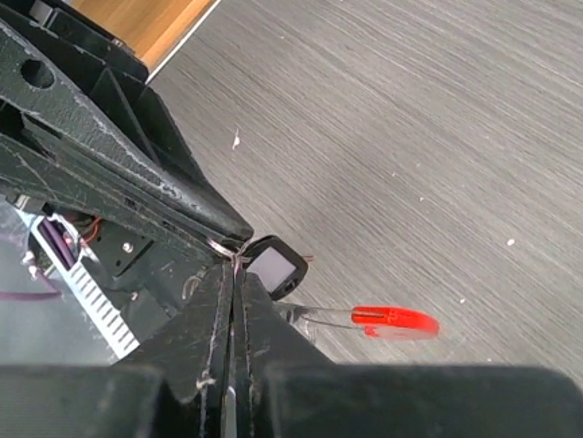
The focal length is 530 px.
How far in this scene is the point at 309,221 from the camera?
503 mm

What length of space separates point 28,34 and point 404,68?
1.382 ft

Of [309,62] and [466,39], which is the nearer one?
[466,39]

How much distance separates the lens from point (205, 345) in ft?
0.292

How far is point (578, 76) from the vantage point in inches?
18.60

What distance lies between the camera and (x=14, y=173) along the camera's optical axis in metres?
0.150

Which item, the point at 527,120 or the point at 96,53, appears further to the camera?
the point at 527,120

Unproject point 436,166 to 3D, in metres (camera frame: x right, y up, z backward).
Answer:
(0.128, 0.047, -0.483)

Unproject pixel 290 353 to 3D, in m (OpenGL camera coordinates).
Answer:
(0.000, -0.022, -0.087)

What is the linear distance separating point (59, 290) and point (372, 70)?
1.327 ft

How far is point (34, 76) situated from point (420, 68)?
431 mm

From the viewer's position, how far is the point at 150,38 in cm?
61.7

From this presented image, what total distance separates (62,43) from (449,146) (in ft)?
1.260

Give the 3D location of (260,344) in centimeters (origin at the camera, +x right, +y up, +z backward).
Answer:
(-0.5, -2.2, -9.1)

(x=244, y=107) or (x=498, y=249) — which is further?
(x=244, y=107)

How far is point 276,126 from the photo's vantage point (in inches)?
21.42

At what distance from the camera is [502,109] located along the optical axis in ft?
1.581

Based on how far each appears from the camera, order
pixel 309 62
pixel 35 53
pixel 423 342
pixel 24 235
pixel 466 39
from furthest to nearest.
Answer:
1. pixel 24 235
2. pixel 309 62
3. pixel 466 39
4. pixel 423 342
5. pixel 35 53

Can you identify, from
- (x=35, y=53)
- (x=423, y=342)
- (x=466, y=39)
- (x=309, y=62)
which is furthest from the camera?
(x=309, y=62)

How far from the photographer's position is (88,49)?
0.181 meters

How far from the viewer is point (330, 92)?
53.8 centimetres

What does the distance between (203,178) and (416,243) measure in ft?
1.032

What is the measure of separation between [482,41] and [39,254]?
20.33 inches
